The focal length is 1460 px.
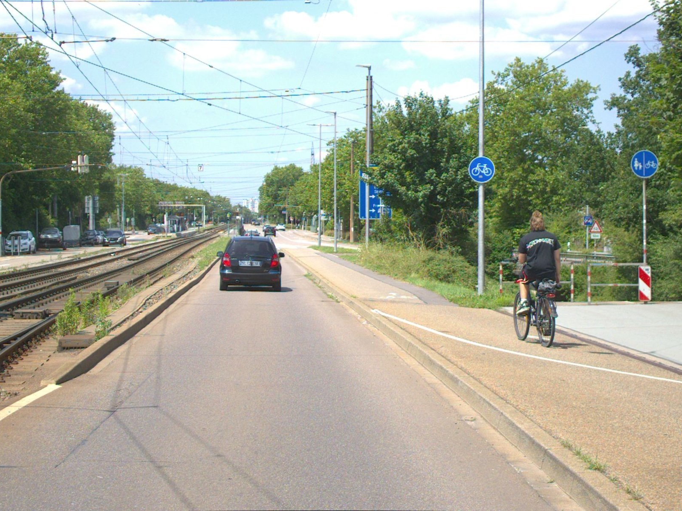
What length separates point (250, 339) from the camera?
21380mm

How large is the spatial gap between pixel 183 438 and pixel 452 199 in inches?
1575

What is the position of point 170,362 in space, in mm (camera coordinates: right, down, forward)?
(-2065, 1285, 17669)

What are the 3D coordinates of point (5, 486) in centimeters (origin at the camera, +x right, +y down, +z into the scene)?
(-200, 136, 866)

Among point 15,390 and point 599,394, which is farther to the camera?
point 15,390

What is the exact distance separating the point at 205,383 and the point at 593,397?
4325 mm

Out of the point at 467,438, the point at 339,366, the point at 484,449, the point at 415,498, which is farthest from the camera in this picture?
the point at 339,366

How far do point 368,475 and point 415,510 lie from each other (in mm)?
1286

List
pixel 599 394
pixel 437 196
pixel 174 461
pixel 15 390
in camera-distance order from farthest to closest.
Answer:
pixel 437 196 → pixel 15 390 → pixel 599 394 → pixel 174 461

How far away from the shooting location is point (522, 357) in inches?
682

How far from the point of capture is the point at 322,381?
15424mm

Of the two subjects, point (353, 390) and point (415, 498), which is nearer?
point (415, 498)

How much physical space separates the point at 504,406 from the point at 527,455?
72.2 inches

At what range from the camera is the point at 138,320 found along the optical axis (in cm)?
2357

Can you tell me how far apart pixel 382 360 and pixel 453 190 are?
32.6 meters

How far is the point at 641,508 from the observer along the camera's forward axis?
752cm

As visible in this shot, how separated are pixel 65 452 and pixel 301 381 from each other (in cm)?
565

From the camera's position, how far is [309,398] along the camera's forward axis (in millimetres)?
13614

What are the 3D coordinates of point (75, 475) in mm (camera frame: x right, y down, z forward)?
(-1650, 1360, 9055)

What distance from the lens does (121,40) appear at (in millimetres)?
30578

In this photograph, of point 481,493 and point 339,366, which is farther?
point 339,366

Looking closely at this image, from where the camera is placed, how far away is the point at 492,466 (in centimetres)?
971

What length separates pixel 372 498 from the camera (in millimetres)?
8388
